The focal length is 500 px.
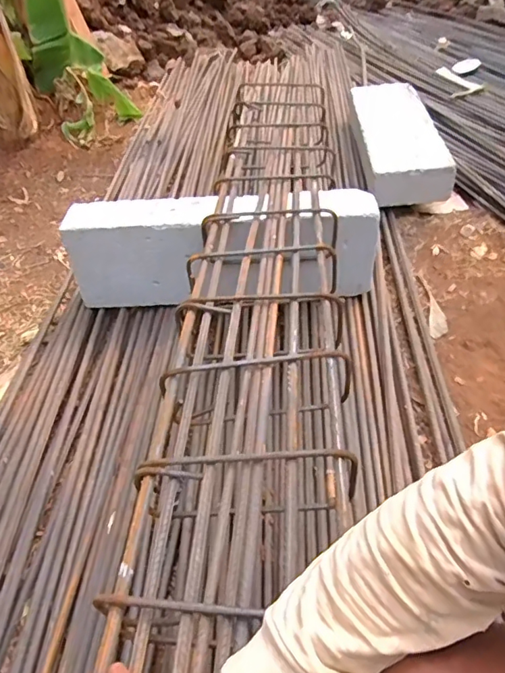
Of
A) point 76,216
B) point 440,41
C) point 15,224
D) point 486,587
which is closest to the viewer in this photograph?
point 486,587

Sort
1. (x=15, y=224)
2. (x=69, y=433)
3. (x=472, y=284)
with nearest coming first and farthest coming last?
(x=69, y=433)
(x=472, y=284)
(x=15, y=224)

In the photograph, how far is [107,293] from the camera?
1.012 m

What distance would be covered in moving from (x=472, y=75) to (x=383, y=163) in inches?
46.54

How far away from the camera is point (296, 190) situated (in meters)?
0.953

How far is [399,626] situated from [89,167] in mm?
1648

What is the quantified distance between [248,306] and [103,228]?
15.02 inches

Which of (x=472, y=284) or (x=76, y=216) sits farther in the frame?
(x=472, y=284)

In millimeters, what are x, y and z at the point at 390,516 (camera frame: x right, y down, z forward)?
(86, 112, 308)

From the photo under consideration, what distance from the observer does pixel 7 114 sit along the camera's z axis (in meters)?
1.584

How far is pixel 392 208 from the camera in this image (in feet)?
4.286

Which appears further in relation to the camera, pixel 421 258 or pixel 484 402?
pixel 421 258

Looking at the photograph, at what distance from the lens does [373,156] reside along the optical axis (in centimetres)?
130.2

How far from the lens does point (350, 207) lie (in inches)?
36.50

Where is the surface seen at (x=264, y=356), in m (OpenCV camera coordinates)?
(0.016, 0.026, 0.636)

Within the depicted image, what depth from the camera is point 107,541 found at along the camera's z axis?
703 mm

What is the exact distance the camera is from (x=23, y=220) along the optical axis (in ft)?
4.804

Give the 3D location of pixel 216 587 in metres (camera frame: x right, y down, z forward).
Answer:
(-0.032, 0.223, 0.440)

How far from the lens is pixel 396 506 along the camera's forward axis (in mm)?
311

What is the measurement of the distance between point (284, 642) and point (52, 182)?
1.583 metres

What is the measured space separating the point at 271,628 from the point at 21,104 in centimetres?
174.7

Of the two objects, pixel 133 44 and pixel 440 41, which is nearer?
pixel 133 44

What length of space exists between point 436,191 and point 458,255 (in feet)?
0.577
